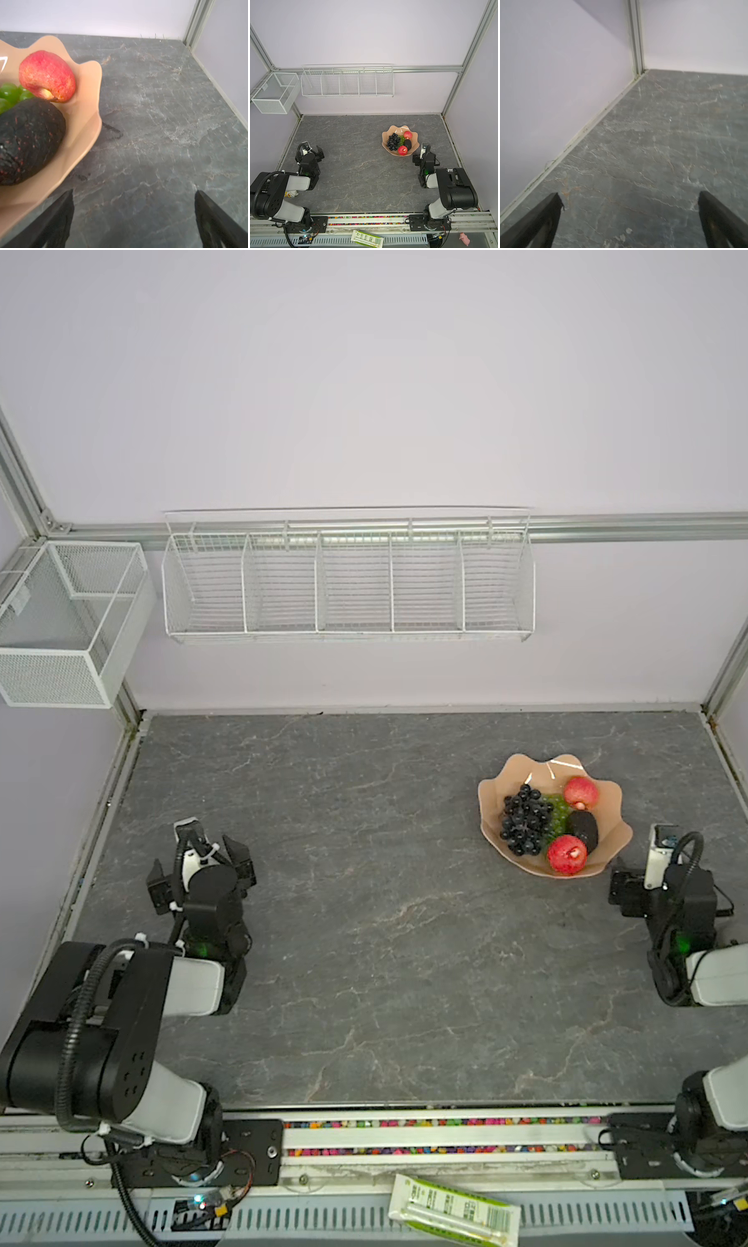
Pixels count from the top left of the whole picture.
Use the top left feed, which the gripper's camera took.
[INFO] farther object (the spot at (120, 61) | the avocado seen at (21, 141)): spot at (120, 61)
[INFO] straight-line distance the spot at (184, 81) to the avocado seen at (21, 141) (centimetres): 28.8
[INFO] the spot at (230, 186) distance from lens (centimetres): 16.9
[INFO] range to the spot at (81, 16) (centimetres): 36.9
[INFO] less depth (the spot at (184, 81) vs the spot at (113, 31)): spot at (184, 81)
